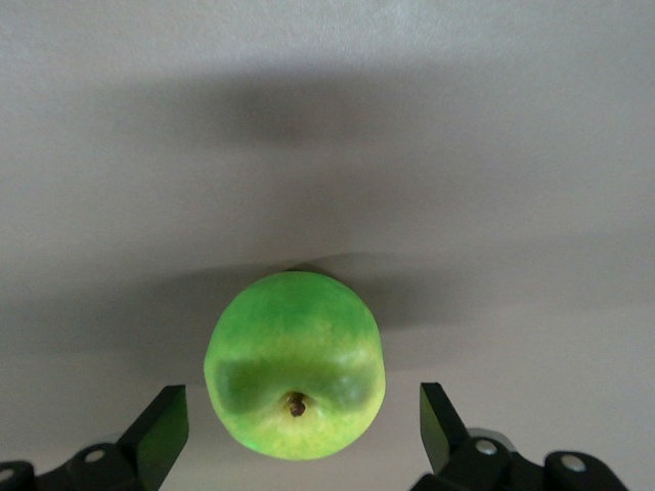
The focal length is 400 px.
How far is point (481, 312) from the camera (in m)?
0.217
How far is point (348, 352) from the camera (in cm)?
15.9
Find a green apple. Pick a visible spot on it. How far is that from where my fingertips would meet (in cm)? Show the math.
Where the fingertips would meet: pixel (303, 391), depth ≈ 16.4 cm
Green apple: pixel (294, 367), depth ≈ 15.4 cm
Forward = object depth - fingertip depth = 15.4 - 16.4 = -1.0 cm
Right of the fingertips ≈ -0.3 cm
Down from the fingertips ≈ -1.3 cm
Distance = √(forward² + right² + down²) = √((-1.0)² + (-0.3)² + (-1.3)²) = 1.7 cm
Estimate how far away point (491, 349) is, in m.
0.228
